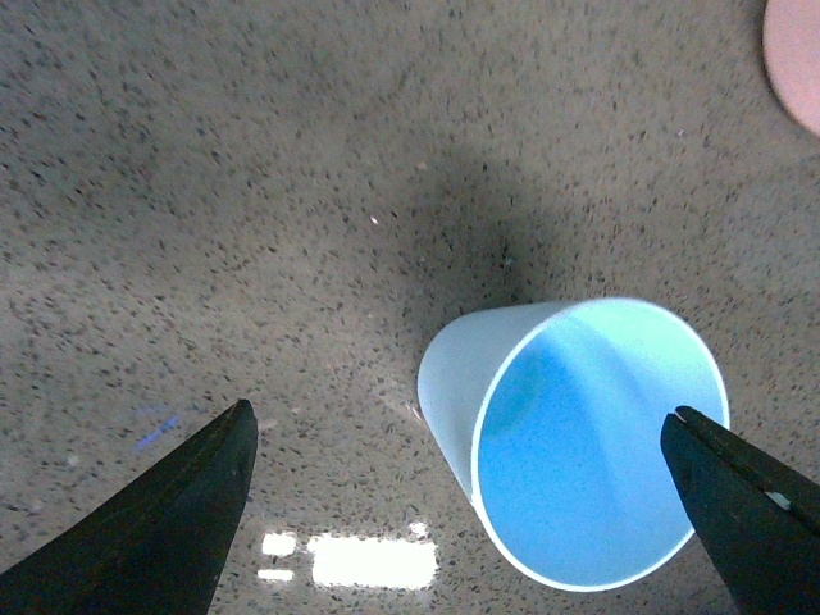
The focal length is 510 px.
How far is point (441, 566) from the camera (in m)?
0.21
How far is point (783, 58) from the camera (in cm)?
23.3
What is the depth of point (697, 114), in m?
0.23
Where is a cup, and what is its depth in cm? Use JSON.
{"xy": [547, 397], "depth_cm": 20.1}
